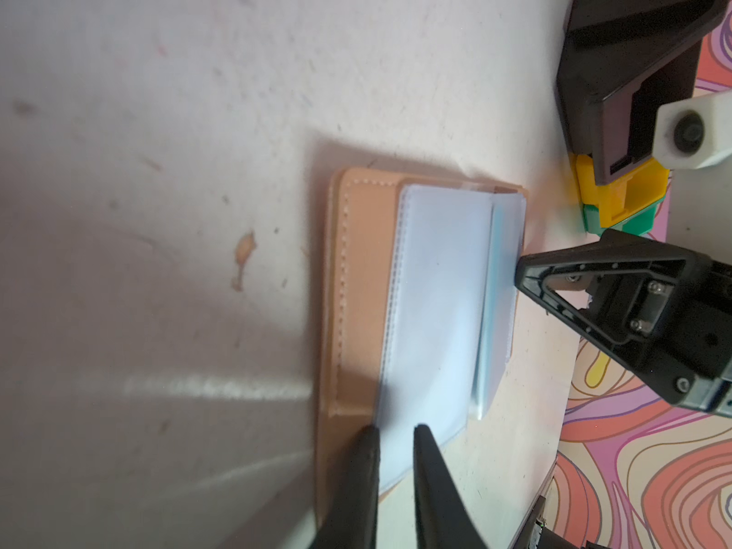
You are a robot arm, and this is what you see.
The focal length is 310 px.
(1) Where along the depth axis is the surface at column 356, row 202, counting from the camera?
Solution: Approximately 0.073 meters.
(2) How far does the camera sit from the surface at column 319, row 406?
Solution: Around 0.082 meters.
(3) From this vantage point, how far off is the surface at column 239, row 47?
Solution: Roughly 0.052 meters from the viewpoint.
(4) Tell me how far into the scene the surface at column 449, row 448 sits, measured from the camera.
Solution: About 0.156 meters.
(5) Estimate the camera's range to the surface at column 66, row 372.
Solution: The depth is 0.046 meters.
